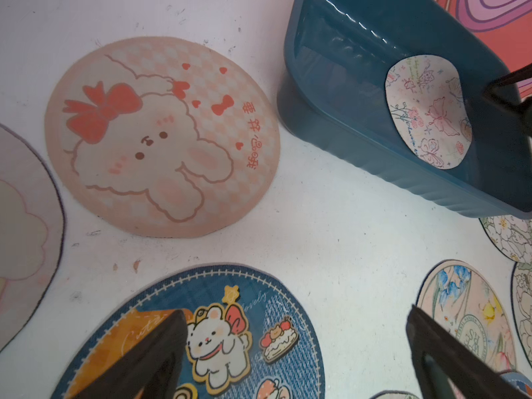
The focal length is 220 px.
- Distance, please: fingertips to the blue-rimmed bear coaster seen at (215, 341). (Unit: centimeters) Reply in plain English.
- The gap between the jaw tips and the blue-rimmed bear coaster seen at (215, 341) is about 10.6 cm.
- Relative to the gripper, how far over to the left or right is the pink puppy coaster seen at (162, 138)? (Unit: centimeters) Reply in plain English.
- Measured sideways from the fingers, the position of the pink puppy coaster seen at (162, 138) is 11.0 cm to the left.
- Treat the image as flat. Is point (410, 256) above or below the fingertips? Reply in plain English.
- Point (410, 256) appears above the fingertips in the image.
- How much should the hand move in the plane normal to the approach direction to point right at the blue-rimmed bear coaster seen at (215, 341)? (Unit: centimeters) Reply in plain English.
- The alignment correction needed for the blue-rimmed bear coaster seen at (215, 341) in the tool frame is 5.9 cm to the left and 7.8 cm down.
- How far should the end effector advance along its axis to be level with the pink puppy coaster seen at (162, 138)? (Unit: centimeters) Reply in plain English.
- Along the tool axis, the pink puppy coaster seen at (162, 138) sits beyond the tool tip by 12.6 cm.
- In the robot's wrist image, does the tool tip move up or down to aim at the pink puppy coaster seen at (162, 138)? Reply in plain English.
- In the wrist camera image, pointing straight at the pink puppy coaster seen at (162, 138) requires the gripper to move up.
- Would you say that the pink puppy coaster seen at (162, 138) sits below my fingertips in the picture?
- No.
